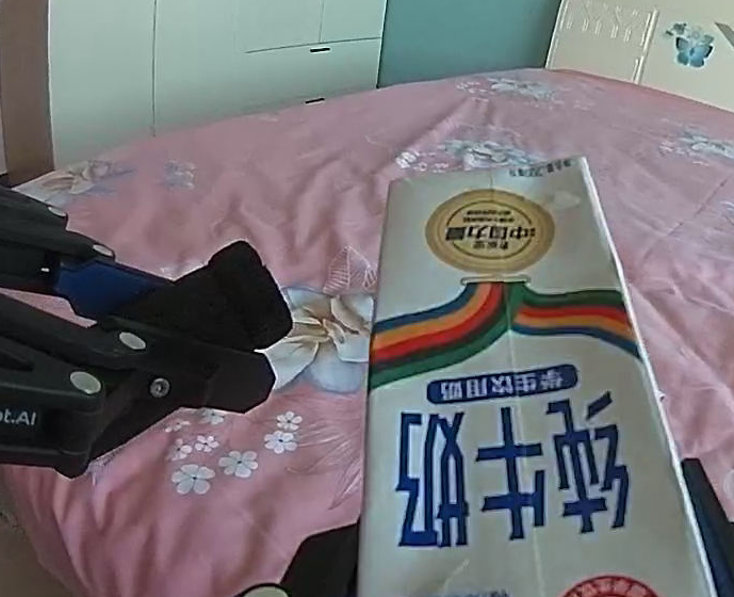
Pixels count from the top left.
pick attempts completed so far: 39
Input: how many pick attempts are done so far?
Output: 39 pick attempts have been completed so far.
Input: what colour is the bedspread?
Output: It's pink, with a floral pattern.
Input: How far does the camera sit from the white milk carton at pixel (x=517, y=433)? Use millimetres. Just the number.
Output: 94
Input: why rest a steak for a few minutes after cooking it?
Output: Resting helps the meat hold on to its juices when you cut it.
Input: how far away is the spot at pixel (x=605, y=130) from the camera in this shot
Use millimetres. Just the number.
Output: 1503
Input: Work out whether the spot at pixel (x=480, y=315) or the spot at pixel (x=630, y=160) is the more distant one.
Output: spot at pixel (x=630, y=160)
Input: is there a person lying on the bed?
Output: No, there's nobody on the bed.
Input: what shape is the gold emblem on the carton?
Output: The gold emblem is round.
